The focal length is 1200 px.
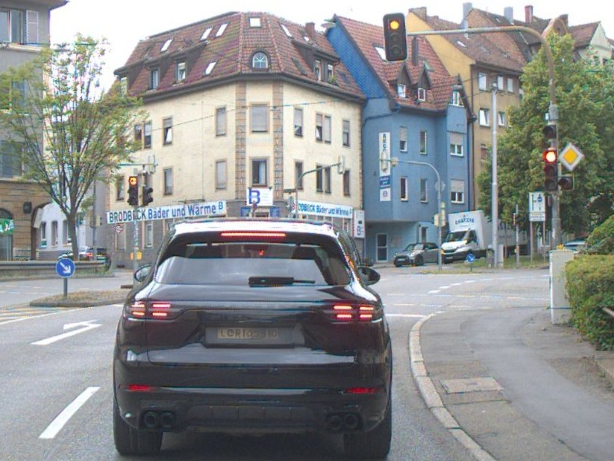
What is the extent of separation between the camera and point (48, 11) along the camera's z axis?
63107mm

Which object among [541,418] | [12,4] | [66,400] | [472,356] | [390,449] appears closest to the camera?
[390,449]

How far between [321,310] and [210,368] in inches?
31.5

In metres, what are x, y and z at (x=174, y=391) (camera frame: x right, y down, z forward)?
(-0.86, 1.00, 7.79)

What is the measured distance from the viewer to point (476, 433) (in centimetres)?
985

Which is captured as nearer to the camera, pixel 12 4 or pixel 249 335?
pixel 249 335

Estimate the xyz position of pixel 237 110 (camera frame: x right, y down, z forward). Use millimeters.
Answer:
(-4299, -7035, 74241)

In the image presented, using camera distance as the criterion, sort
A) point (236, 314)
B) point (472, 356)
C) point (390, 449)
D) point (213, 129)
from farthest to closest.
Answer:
point (213, 129) → point (472, 356) → point (390, 449) → point (236, 314)

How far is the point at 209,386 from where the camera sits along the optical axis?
7740 millimetres

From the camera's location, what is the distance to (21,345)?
53.8 feet

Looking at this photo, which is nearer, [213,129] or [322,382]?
[322,382]

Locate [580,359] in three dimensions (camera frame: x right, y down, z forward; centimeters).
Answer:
(304, 137, 1359)

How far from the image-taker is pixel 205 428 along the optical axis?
7.83 m

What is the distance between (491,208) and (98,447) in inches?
2590

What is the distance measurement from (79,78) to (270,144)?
817 inches

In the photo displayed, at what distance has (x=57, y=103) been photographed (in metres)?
53.7

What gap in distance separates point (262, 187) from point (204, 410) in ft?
218

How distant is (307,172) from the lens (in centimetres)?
7205

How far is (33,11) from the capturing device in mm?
62464

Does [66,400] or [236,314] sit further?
[66,400]

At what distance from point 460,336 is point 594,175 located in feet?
179

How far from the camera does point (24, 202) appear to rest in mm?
61714

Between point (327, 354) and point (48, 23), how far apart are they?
190ft
